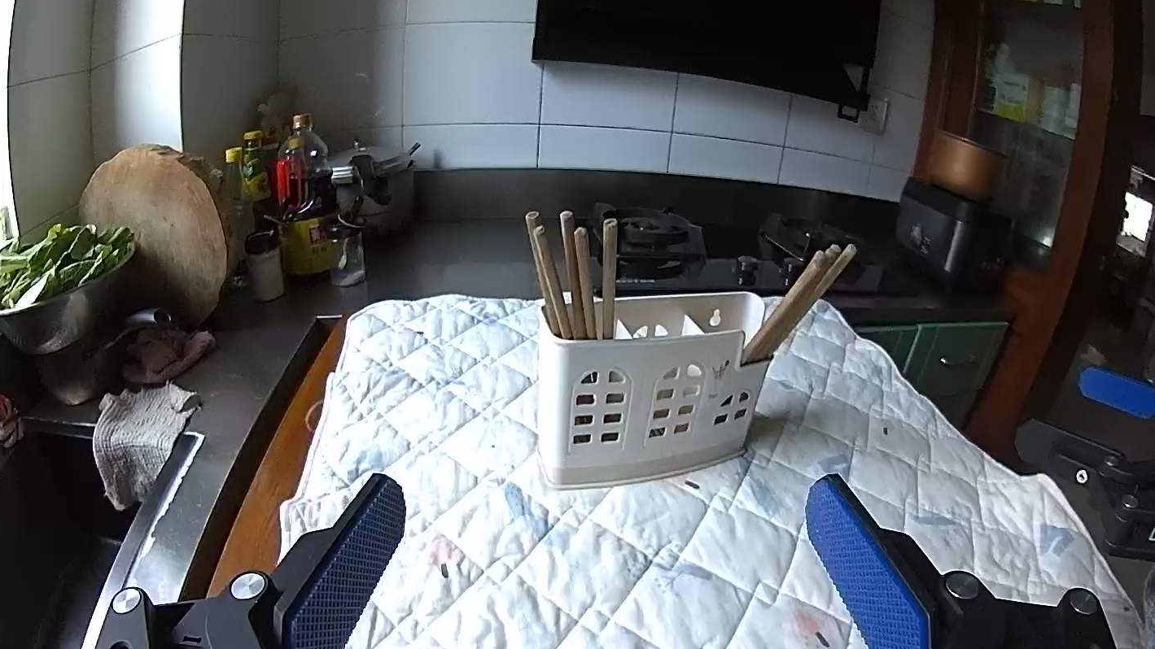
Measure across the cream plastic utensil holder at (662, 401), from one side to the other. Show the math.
True size ≈ 15.5 cm
Opposite edges: (648, 297), (656, 477)
Apparent size = √((656 - 648)² + (477 - 297)²) = 180 px
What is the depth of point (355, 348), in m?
0.56
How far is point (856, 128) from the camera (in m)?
1.24
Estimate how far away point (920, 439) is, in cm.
48.6
